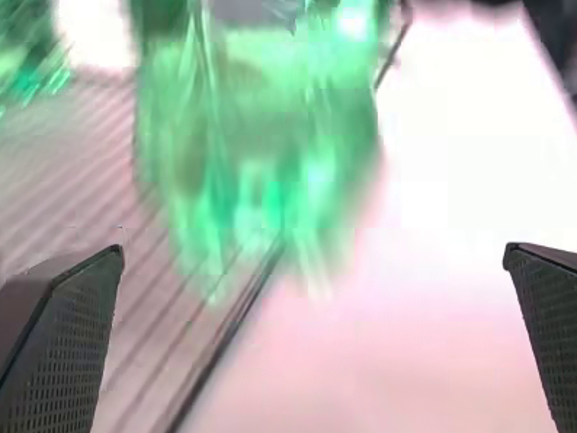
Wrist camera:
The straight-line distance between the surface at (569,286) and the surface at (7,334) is 7.6 centimetres.
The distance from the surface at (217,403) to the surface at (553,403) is 13.1 centimetres.
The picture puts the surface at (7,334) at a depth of 6.5 centimetres.
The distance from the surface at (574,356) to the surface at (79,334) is 7.1 centimetres.
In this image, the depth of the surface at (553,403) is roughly 9.2 centimetres.
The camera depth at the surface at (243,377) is 20.9 centimetres.
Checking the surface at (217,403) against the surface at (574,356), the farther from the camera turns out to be the surface at (217,403).
